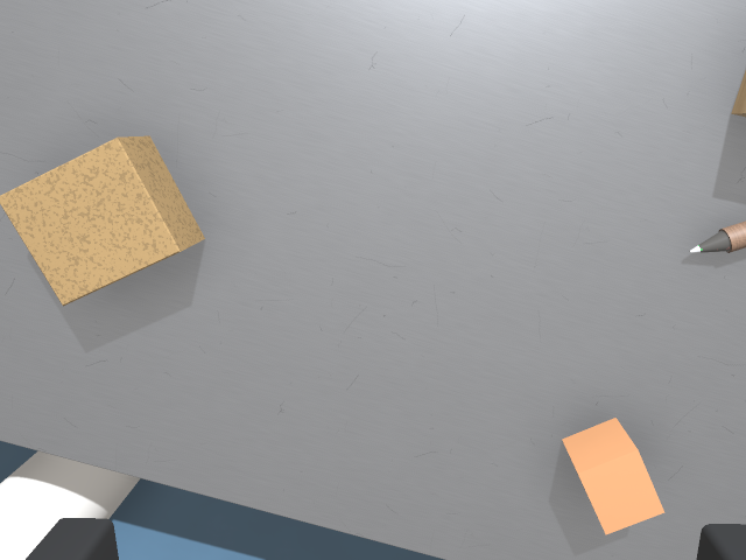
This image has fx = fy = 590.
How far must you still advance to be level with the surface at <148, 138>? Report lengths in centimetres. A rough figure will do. 26 cm.
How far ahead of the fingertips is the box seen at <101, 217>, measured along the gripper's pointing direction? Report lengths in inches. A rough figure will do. 9 in.
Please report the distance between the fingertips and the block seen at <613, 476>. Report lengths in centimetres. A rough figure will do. 29 cm.
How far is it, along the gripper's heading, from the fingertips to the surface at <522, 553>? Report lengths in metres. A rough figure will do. 0.26 m.
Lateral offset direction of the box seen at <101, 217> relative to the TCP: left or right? Left.
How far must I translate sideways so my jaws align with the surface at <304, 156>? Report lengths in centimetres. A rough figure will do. Left: 6 cm.
